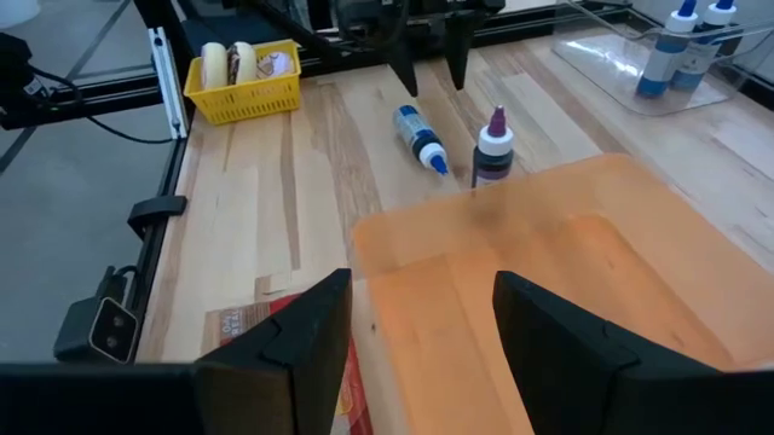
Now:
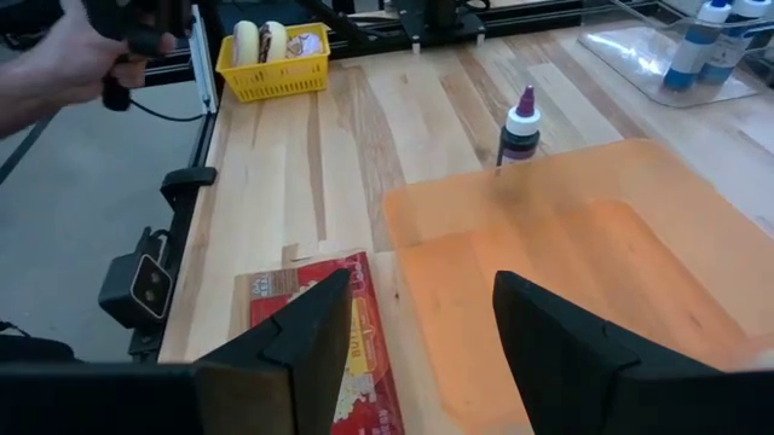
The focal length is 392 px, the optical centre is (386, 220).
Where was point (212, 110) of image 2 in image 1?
[182, 134]
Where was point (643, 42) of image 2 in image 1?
[616, 51]
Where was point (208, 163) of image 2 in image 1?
[178, 191]
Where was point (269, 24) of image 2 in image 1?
[237, 45]
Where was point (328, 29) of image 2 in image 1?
[298, 46]
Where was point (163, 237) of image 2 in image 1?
[130, 274]
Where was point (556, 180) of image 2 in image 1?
[533, 199]
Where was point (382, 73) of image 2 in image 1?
[357, 89]
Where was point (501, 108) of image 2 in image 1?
[477, 122]
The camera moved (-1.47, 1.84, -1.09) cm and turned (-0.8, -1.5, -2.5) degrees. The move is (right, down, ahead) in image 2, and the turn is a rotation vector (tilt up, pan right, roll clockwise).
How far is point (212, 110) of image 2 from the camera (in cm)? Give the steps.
Match in image 1: (182, 134)
Lens distortion: small
Corrected for the turn = (182, 134) rotated by (0.8, 1.5, 2.5) degrees = (198, 121)
Disparity in x = 198 - 212 = -14 px
Pixels from centre = 198 - 386 = -188 px
Depth = (focal length * move right - pixels from centre * move ahead) / disparity = (392 * (-1.47) - (-188) * (-1.09)) / (-14) = (-576.24 - 204.92) / (-14) = -781.16 / (-14) = 55.8 cm
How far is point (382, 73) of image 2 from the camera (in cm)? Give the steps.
Match in image 1: (357, 89)
Lens distortion: small
Corrected for the turn = (357, 89) rotated by (0.8, 1.5, 2.5) degrees = (373, 82)
Disparity in x = 373 - 382 = -9 px, too small to triangulate
Depth: about 60.2 cm
